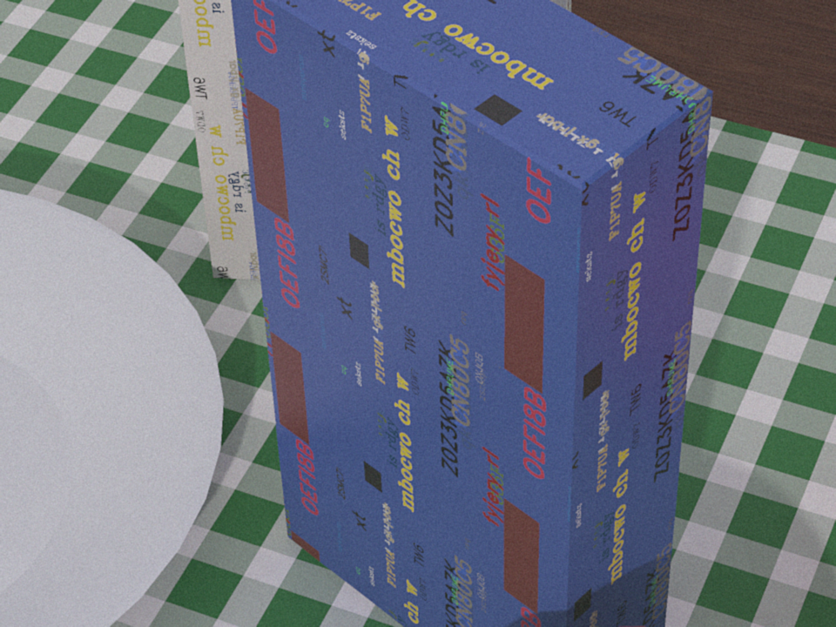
Please report the distance between the lens and pixel (660,174). Report lengths in cm. Tell me briefly.
Answer:
41.6cm.
Quick check: how far is pixel (37,234) from pixel (548,78)? Report lengths in cm. Tell me briefly.
Answer:
Somewhere around 24.1cm.
Report the depth value at pixel (37,234). Report lengths in cm. Answer in a sentence.
Answer:
I'd say 62.0cm.
what depth is pixel (548,78) at
Report lengths in cm. Tell me briefly.
Answer:
Estimated at 41.7cm.
Between pixel (660,174) and pixel (246,197), what's the distance? Report lengths in cm. Tell me briefly.
Answer:
Straight line: 21.5cm.
Please report the distance between the lens and pixel (246,197). Report lengths in cm. Tell me briefly.
Answer:
61.0cm from the camera.
